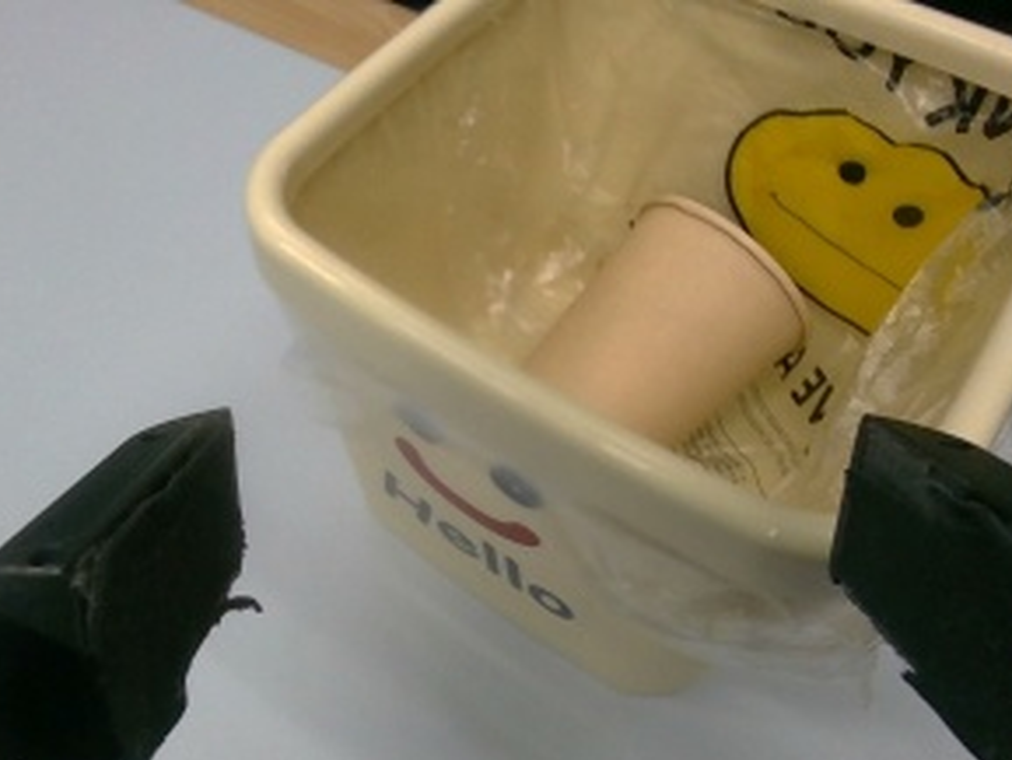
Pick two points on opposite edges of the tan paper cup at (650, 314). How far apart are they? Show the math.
Physical size: about 5.8 cm
Opposite edges: (600, 275), (744, 387)
Size in the image = sqrt((744 - 600)^2 + (387 - 275)^2) = 182 px
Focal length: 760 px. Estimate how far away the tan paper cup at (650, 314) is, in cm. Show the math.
Distance from the camera = focal length * physical size / size in the image = 760 * 5.8 / 182 = 24.2 cm
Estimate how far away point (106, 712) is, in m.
0.067
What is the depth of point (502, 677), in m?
0.252
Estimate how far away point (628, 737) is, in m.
0.242
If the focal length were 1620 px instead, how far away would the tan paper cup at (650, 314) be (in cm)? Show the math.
Distance from the camera = focal length * physical size / size in the image = 1620 * 5.8 / 182 = 51.6 cm
